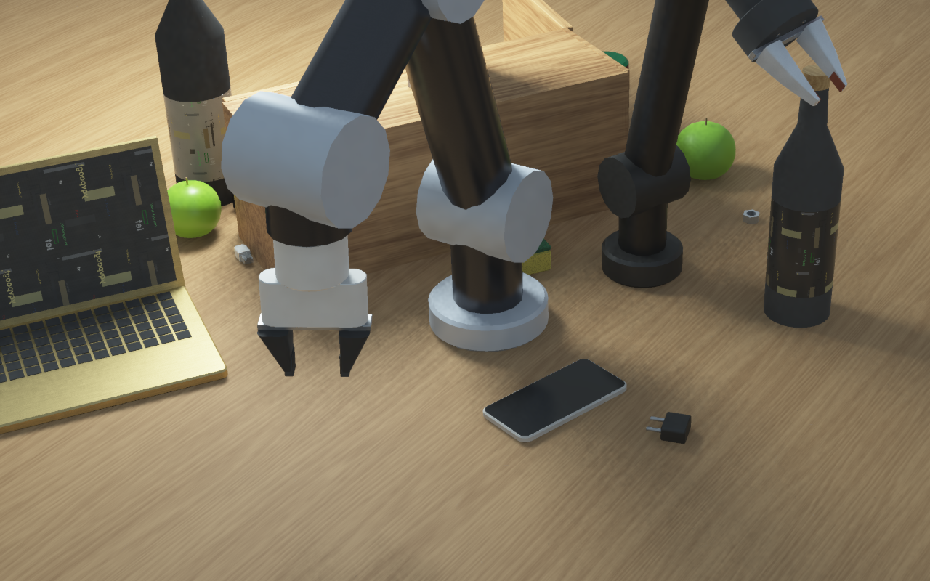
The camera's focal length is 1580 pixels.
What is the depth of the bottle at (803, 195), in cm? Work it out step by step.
Physical span ≈ 7.5 cm
Edges: (771, 193), (841, 198)
Span in pixels = sqrt((841 - 771)^2 + (198 - 193)^2) = 70 px
Depth = focal length * physical span / span in pixels = 1580 * 7.5 / 70 = 169.3 cm
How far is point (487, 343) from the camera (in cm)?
178.1
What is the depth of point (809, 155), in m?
1.712
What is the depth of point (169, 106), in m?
2.054
